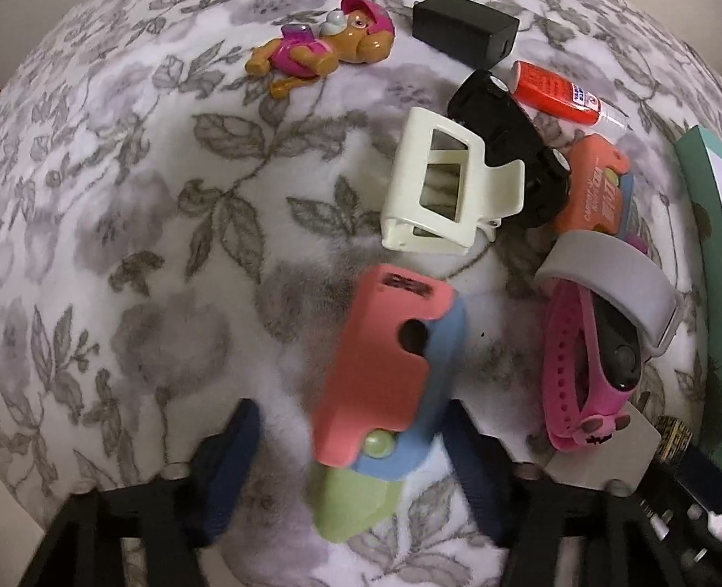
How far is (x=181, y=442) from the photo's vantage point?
0.396 feet

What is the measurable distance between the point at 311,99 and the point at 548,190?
12.2 centimetres

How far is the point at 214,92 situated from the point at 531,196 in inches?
6.96

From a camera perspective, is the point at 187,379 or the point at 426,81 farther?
the point at 426,81

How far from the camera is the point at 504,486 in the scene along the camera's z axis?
0.07 meters

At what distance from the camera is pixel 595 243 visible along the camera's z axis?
3.52 inches

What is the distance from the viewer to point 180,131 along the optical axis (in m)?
0.15

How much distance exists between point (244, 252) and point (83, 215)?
0.12 meters

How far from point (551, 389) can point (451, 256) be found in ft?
0.22

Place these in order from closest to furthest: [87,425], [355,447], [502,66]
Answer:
[355,447] < [87,425] < [502,66]

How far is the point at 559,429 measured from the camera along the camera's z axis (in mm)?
101

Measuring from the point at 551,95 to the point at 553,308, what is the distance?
0.11 metres

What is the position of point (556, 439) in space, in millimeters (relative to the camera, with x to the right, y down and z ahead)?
(74, 53, 102)

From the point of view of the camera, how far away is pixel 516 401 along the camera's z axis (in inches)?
4.76

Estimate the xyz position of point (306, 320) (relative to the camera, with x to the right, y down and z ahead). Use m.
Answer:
(-0.021, 0.011, 0.130)

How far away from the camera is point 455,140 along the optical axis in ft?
0.41

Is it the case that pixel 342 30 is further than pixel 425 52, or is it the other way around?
pixel 425 52

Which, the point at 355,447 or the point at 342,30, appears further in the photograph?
the point at 342,30

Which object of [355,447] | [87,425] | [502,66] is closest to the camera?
[355,447]

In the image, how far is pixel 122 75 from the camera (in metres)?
0.17

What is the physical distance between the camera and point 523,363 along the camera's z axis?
0.12 metres

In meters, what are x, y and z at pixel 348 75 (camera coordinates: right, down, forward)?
(-0.006, -0.119, 0.157)

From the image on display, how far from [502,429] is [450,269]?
0.07 metres
